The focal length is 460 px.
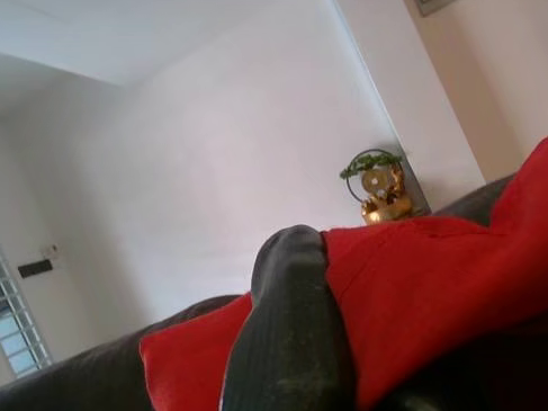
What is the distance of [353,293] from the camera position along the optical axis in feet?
0.20

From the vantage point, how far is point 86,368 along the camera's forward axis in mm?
801

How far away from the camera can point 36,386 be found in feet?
2.75

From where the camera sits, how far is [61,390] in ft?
2.66

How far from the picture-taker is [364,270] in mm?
65

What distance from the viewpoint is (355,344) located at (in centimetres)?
5.7
